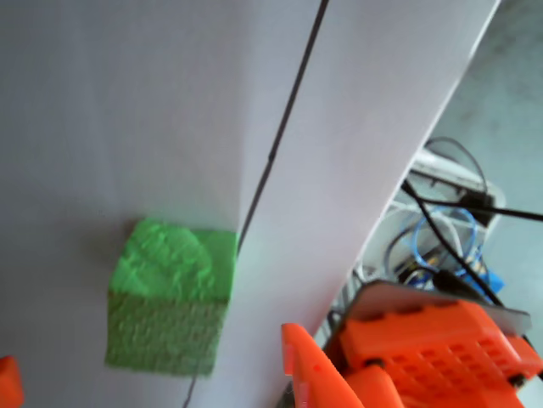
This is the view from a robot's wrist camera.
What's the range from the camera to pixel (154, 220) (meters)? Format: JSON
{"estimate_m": 0.127}
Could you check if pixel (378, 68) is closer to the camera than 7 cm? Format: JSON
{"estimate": false}
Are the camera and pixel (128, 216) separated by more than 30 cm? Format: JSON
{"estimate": false}
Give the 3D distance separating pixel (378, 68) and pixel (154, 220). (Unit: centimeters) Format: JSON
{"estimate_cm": 10.7}
